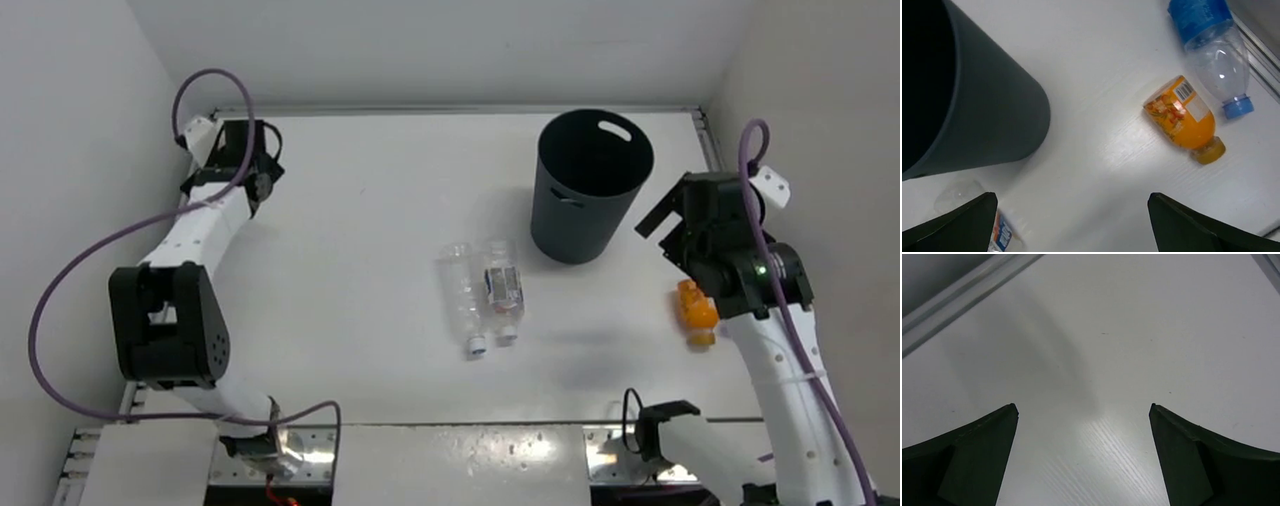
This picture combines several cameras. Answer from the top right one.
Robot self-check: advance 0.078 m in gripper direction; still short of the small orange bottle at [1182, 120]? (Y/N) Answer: Y
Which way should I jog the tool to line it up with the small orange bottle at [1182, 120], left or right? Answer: right
